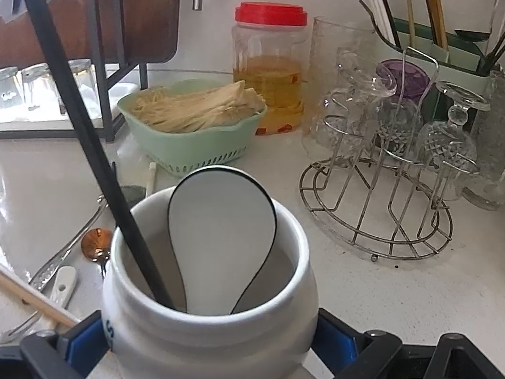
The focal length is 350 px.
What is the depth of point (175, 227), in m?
0.122
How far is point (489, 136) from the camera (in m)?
0.260
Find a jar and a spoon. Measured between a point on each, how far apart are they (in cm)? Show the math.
Jar: pixel (210, 322), depth ≈ 8.4 cm
Spoon: pixel (221, 232), depth ≈ 12.0 cm
Difference across the image ≈ 2.2 cm
Depth difference = 12.0 - 8.4 = 3.6 cm
Total distance = √(difference across the image² + depth difference²) = √(2.2² + 3.6²) = 4.2 cm
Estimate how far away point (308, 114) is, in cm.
44.2
